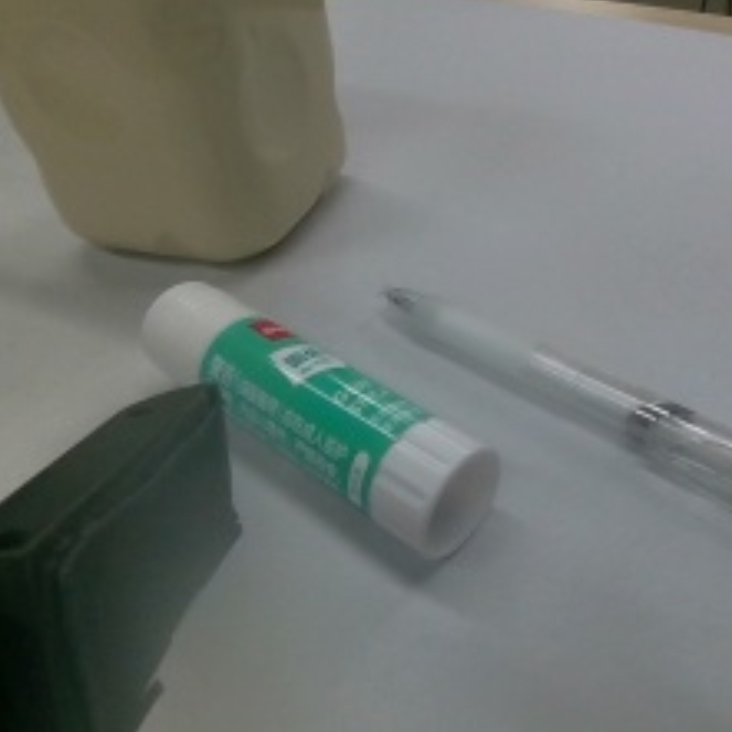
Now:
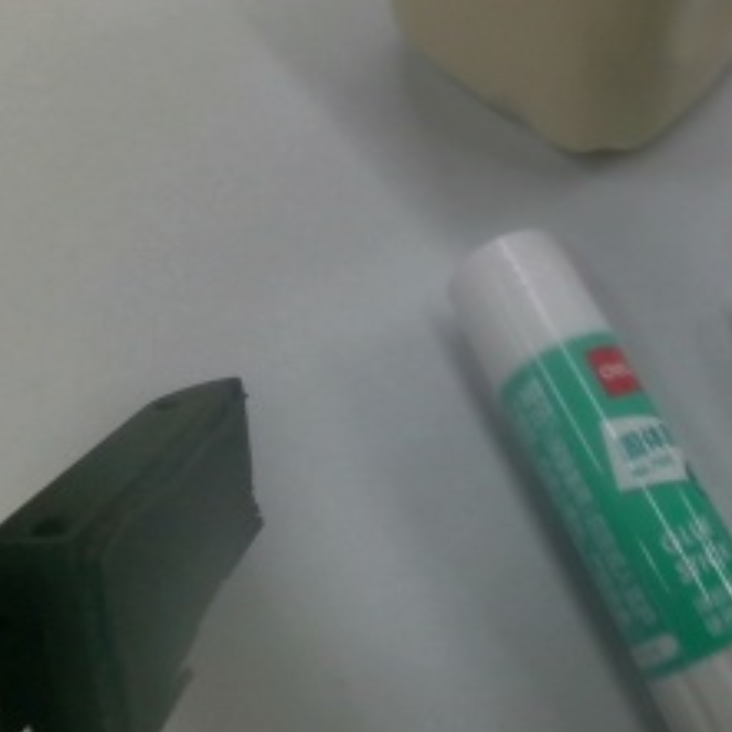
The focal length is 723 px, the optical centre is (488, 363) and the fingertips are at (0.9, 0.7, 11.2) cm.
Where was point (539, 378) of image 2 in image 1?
[218, 352]
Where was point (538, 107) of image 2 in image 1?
[187, 231]
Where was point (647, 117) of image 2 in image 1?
[267, 214]
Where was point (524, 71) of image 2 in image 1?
[165, 205]
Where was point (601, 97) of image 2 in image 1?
[223, 204]
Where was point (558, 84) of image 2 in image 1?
[190, 203]
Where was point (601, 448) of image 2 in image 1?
[273, 369]
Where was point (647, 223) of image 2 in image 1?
[301, 286]
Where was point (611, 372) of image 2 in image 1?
[270, 331]
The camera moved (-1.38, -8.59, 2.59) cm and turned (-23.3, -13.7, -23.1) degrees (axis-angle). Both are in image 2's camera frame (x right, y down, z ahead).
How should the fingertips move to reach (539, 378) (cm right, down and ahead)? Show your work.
In image 1: (218, 352)
Lens distortion: small
Without the rotation = (218, 352) rotated by (23.3, 13.7, 23.1) degrees = (469, -26)
Parallax in y = -26 - 378 = -404 px
Pixels from centre = -26 - 363 = -389 px
Depth = (focal length * move down - pixels from centre * move ahead) / parallax = (723 * (-8.59) - (-389) * 2.59) / (-404) = (-6210.57 - (-1007.51)) / (-404) = -5203.06 / (-404) = 12.9 cm
Right of the camera = (x - centre x) * depth / focal length = (539 - 488) * 12.9 / 723 = 0.9 cm
Down from the camera = (y - centre y) * depth / focal length = (378 - 363) * 12.9 / 723 = 0.3 cm
Offset = (right, down, depth) - fingertips = (0.9, 0.3, 12.9) - (0.9, 0.7, 11.2) = (0.0, -0.4, 1.7) cm
Between the fingers? no
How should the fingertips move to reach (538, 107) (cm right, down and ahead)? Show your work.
In image 1: (187, 231)
Lens distortion: small
Without the rotation = (187, 231) rotated by (23.3, 13.7, 23.1) degrees = (481, -187)
Parallax in y = -187 - 107 = -294 px
Pixels from centre = -187 - 363 = -550 px
Depth = (focal length * move down - pixels from centre * move ahead) / parallax = (723 * (-8.59) - (-550) * 2.59) / (-294) = (-6210.57 - (-1424.5)) / (-294) = -4786.07 / (-294) = 16.3 cm
Right of the camera = (x - centre x) * depth / focal length = (538 - 488) * 16.3 / 723 = 1.1 cm
Down from the camera = (y - centre y) * depth / focal length = (107 - 363) * 16.3 / 723 = -5.8 cm
Offset = (right, down, depth) - fingertips = (1.1, -5.8, 16.3) - (0.9, 0.7, 11.2) = (0.2, -6.5, 5.1) cm
Between the fingers? no
